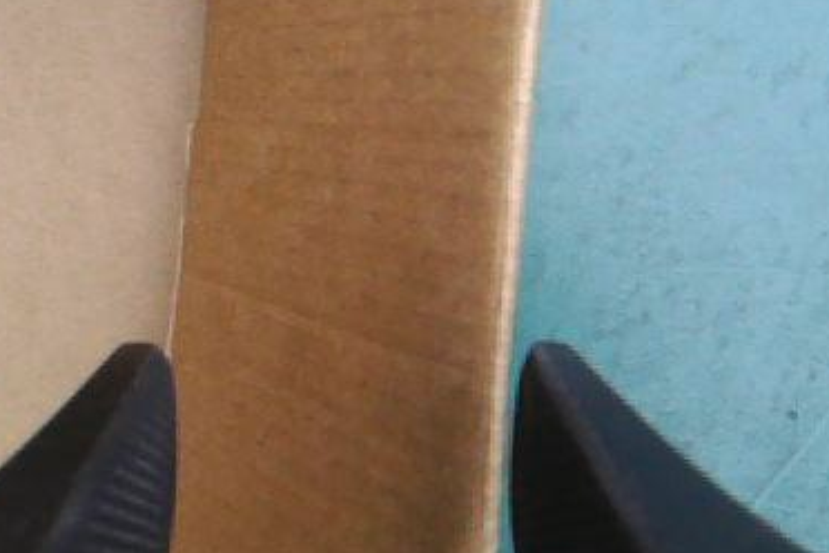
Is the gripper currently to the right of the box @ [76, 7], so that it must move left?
yes
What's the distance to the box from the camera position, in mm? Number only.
260
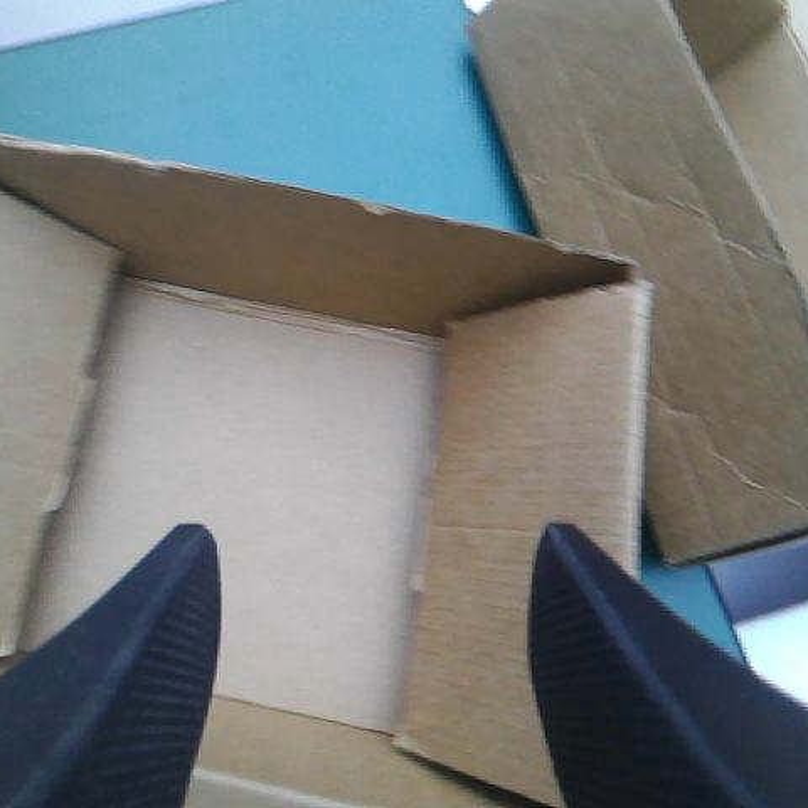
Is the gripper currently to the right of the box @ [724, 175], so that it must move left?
no
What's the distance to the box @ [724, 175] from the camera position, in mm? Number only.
325
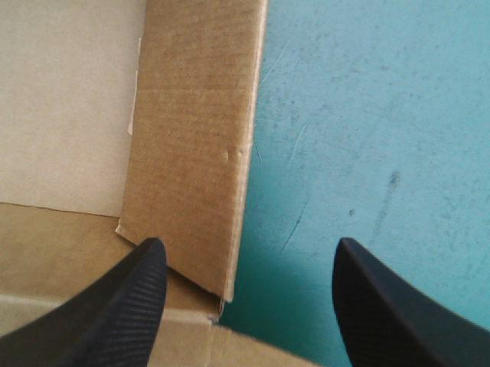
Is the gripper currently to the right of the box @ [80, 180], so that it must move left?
yes
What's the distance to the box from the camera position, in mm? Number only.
256
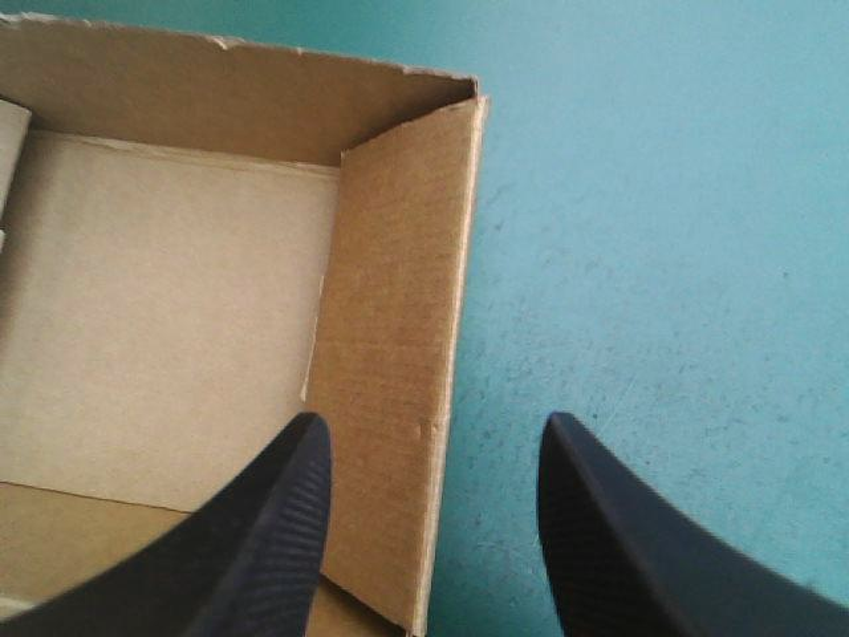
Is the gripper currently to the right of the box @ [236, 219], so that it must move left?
yes
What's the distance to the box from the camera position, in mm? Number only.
342
